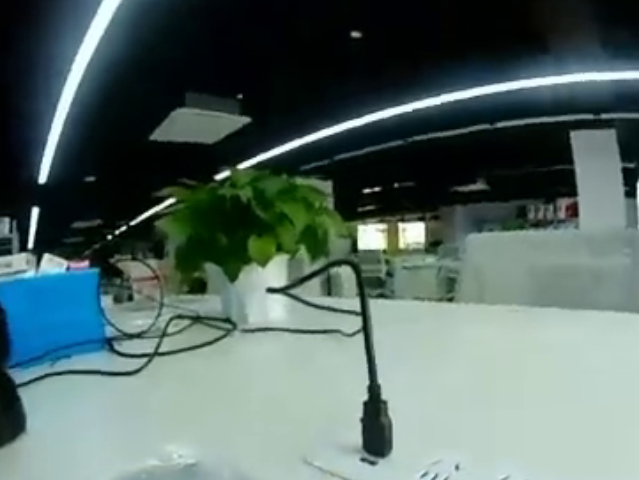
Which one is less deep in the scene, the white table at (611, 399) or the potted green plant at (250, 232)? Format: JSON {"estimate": "white table"}
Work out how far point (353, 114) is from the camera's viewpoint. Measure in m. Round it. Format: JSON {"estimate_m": 4.29}
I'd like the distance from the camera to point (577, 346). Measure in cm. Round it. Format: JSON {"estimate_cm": 35}
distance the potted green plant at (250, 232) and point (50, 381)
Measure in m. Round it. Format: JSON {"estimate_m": 0.41}
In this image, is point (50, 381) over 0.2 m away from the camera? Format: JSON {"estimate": true}
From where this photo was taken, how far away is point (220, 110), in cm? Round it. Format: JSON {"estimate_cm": 382}
